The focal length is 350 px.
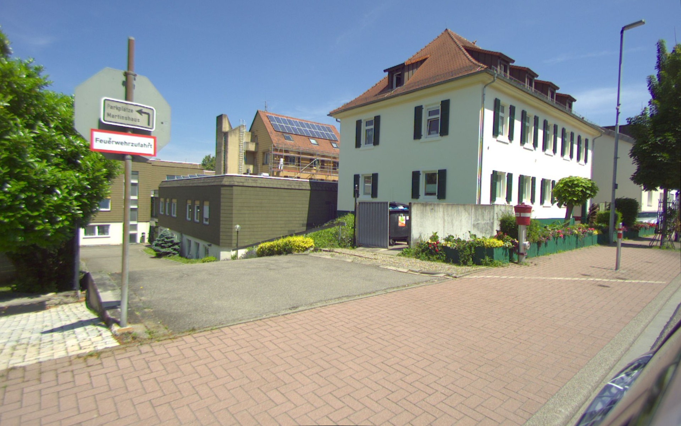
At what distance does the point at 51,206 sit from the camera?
6865 mm

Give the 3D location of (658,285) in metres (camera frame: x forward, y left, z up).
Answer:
(6.78, -6.20, -1.41)

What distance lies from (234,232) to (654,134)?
2114 cm

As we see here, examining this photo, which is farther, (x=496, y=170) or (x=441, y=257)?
(x=496, y=170)

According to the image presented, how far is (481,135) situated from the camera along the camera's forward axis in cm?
1743

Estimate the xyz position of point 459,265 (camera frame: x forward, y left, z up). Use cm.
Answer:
(825, -288, -128)

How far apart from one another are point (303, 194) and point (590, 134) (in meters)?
23.0

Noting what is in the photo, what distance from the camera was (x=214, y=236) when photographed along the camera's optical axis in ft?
77.4

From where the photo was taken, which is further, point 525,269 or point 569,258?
point 569,258

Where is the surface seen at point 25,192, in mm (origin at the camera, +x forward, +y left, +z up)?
(6569, 5793, 297)

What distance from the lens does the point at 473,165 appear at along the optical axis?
17610mm

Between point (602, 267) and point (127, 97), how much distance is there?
32.6ft

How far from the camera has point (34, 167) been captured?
6616mm

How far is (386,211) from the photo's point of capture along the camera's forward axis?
11.2 m

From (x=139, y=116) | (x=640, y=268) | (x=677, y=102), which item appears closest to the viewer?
(x=139, y=116)

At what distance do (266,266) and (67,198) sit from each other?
425 cm

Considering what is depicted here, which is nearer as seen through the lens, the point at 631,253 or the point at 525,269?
the point at 525,269

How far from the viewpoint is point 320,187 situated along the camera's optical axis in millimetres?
27016

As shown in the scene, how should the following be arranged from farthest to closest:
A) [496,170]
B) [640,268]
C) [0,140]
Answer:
[496,170], [640,268], [0,140]

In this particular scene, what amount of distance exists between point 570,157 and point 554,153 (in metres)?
2.93

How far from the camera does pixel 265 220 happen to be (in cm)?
2418

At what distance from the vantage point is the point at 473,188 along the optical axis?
17.6 m

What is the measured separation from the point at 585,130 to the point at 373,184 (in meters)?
17.9
